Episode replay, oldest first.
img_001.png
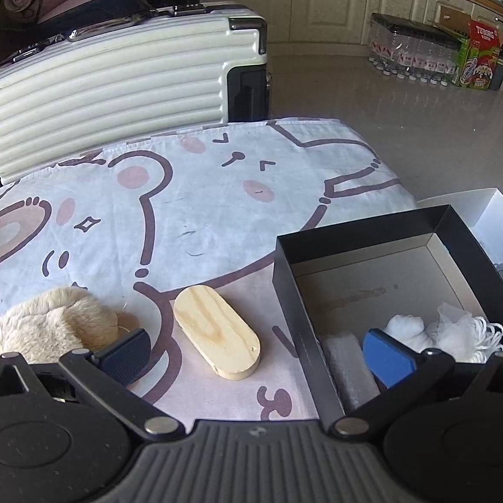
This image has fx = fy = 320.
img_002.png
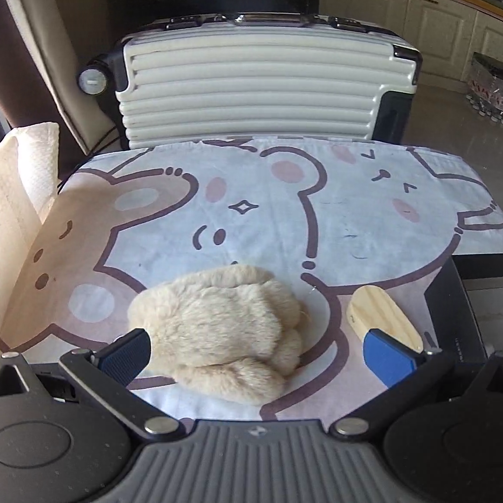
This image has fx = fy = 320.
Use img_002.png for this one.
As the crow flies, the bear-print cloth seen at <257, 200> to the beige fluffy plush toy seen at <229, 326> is twenty-two centimetres.
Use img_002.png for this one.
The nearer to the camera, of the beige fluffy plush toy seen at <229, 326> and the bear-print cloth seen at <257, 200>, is the beige fluffy plush toy.
